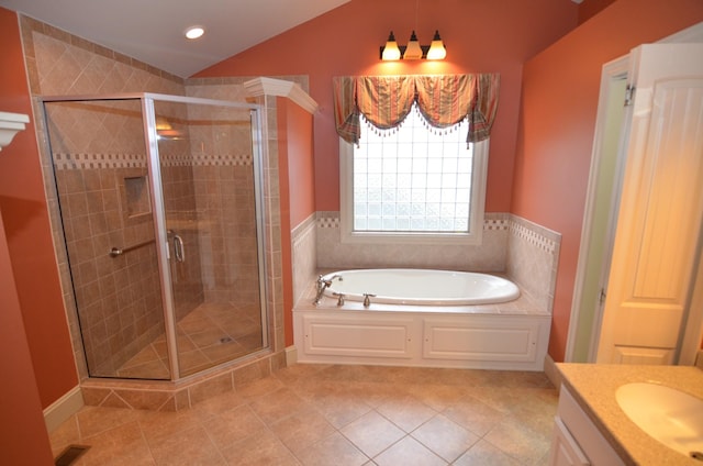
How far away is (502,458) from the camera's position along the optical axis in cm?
198

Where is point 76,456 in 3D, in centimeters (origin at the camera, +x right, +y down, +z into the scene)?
(-155, 126, 199)

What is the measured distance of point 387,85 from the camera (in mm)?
3340

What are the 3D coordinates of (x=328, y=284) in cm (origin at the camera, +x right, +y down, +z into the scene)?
(-19, 44, 305)

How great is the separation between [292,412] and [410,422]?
2.55 feet

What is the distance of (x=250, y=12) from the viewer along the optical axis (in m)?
2.85

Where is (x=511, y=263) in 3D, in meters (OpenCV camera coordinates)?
(1.61, 0.31, 3.57)

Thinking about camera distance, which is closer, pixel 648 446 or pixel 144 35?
pixel 648 446

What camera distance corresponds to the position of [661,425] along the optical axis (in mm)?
1213

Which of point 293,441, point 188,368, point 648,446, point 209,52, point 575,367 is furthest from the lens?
point 209,52

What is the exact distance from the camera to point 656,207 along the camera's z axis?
1.65 meters

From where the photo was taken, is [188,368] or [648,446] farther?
[188,368]

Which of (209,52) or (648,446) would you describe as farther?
(209,52)

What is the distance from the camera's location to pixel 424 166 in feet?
12.1

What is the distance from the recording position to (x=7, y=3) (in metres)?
1.85

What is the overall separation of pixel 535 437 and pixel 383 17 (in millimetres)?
3553

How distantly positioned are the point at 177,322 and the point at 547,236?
2.95 meters

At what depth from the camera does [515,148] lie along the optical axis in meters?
3.47

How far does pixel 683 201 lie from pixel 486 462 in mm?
1647

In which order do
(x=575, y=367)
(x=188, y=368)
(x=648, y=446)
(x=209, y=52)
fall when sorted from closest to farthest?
1. (x=648, y=446)
2. (x=575, y=367)
3. (x=188, y=368)
4. (x=209, y=52)

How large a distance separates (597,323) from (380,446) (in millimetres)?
1427

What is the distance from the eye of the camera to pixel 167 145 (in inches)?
120

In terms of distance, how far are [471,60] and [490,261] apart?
1.99m
